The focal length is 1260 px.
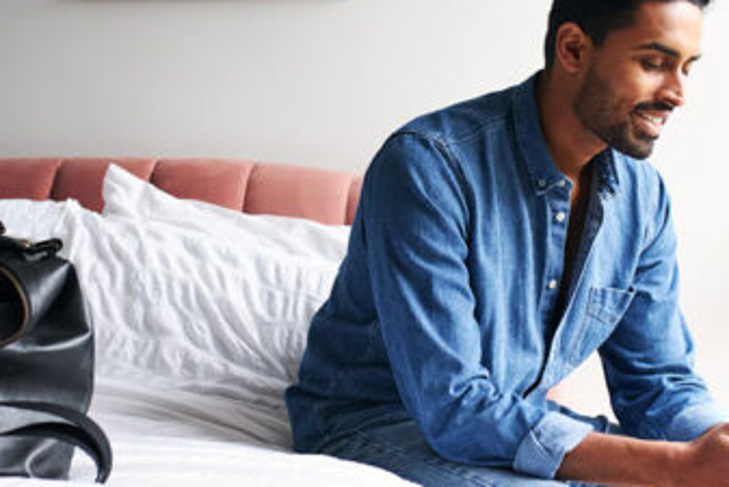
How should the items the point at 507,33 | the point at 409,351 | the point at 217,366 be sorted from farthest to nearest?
the point at 507,33
the point at 217,366
the point at 409,351

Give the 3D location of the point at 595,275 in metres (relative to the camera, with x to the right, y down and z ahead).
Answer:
(0.32, 0.04, 1.77)

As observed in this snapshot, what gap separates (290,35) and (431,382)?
1.28m

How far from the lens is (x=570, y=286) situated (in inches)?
68.7

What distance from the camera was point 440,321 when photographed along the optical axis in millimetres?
1545

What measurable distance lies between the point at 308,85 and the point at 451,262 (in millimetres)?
1115

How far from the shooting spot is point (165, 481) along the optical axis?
4.31ft

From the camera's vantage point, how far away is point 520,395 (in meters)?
1.74

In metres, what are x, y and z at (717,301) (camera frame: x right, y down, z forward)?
(0.67, 0.11, 2.44)

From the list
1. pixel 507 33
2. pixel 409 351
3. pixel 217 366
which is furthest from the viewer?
pixel 507 33

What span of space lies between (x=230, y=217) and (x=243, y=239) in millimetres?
121

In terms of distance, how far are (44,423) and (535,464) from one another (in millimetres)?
578

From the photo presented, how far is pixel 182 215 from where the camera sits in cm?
232

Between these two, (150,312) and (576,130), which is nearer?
(576,130)

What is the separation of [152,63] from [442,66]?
631 millimetres

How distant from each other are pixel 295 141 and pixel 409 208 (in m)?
1.06

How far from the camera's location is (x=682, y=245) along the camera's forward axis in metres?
2.46

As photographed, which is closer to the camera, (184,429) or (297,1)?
(184,429)

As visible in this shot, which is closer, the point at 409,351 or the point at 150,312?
the point at 409,351

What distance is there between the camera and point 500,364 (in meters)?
1.66

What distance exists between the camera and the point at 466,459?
1.54m

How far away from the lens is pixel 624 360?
1.92 metres

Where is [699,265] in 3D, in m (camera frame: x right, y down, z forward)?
(0.64, 0.04, 2.45)
